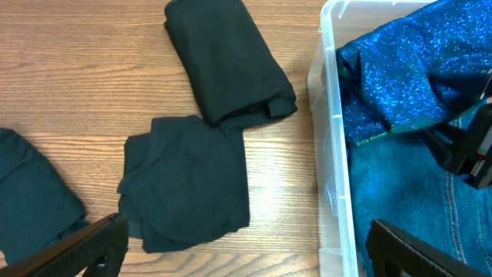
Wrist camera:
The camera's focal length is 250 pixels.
One statement says the container at x=352, y=18 is right of the image centre; another says it is left. Which should be accepted, the second or the first? the first
Which side should I shove the container at x=352, y=18 from, right or left, so it slides out of the frame across the more distant side edge? right
